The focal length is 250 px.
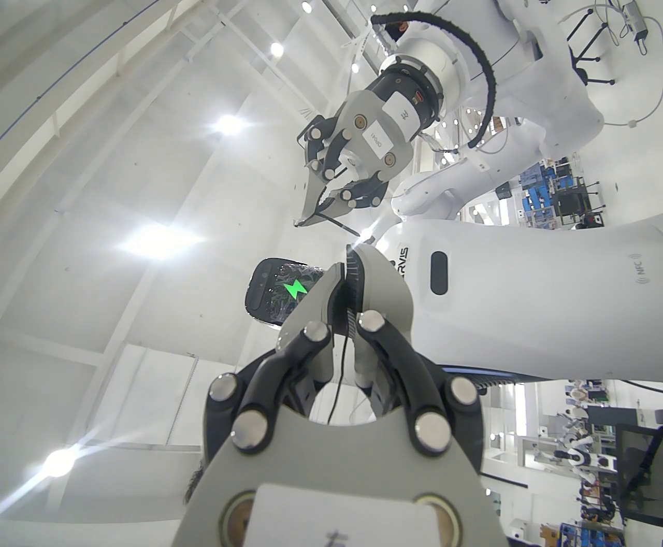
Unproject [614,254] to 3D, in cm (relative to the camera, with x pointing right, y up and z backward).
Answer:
(34.5, 0.8, -29.7)

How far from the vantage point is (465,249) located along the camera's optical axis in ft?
1.225

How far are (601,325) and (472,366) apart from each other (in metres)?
0.156

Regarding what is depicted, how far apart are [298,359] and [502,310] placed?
33.4 centimetres

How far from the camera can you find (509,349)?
312 mm

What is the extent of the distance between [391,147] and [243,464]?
28.5cm

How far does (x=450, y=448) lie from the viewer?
5.8 centimetres

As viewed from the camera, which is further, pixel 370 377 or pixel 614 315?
pixel 614 315

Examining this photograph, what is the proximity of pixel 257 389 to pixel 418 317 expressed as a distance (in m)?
0.309

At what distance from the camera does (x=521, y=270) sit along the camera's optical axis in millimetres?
338

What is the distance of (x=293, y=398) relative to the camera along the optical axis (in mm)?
78

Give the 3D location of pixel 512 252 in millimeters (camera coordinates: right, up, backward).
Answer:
(246, 13, -355)

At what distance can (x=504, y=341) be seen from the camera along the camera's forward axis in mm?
313

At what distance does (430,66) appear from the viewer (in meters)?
0.267

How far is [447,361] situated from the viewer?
328 millimetres

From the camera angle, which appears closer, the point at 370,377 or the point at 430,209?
the point at 370,377

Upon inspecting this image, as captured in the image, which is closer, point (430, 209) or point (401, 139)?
point (401, 139)

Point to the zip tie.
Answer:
(341, 378)
